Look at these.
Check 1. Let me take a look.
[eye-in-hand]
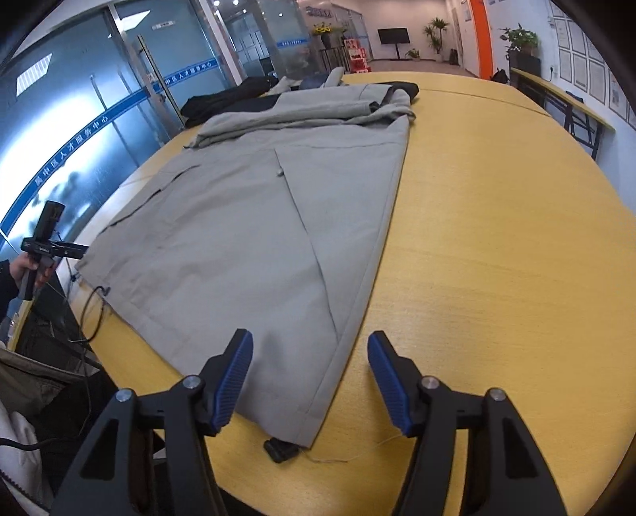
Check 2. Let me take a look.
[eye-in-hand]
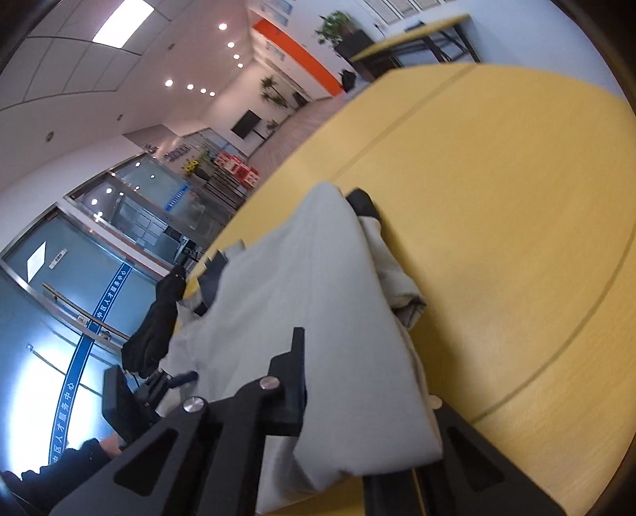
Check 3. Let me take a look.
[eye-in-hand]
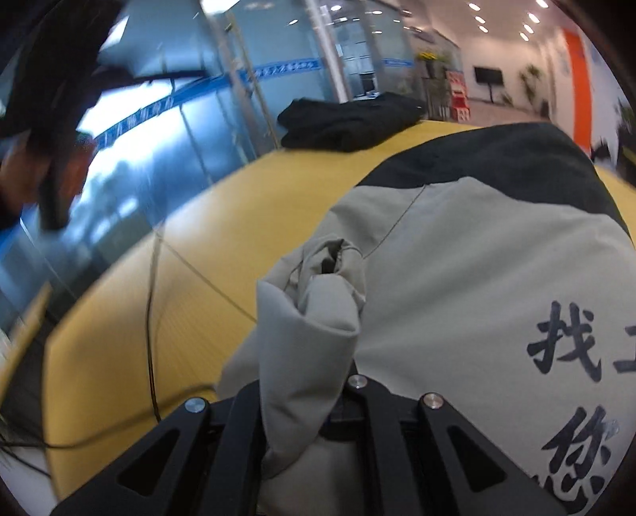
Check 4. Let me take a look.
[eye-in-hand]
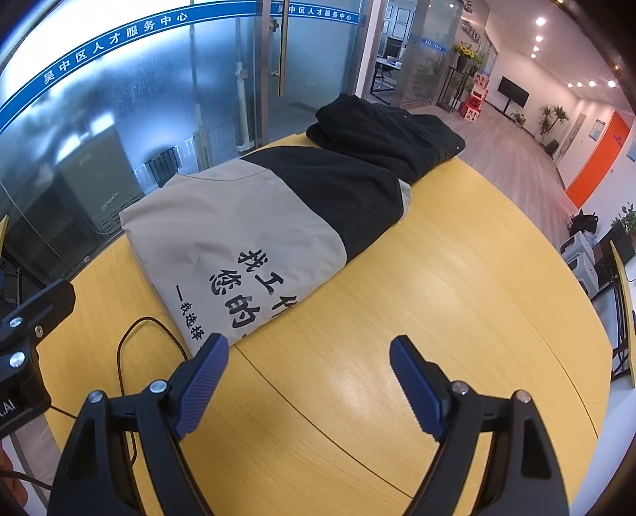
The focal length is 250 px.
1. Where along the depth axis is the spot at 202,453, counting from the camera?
about 8 inches
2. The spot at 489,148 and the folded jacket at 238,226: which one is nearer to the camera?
the folded jacket at 238,226
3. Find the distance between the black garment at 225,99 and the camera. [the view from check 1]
about 30 inches
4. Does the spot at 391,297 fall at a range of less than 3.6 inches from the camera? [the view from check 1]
no
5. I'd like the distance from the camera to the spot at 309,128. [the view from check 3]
about 19 inches
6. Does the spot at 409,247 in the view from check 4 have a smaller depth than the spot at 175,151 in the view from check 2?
yes
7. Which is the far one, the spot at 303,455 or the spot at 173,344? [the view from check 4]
the spot at 173,344
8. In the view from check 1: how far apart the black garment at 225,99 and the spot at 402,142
about 33 inches
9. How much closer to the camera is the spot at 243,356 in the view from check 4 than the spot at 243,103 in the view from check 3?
38 inches
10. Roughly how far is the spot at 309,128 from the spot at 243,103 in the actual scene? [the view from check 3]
about 44 inches
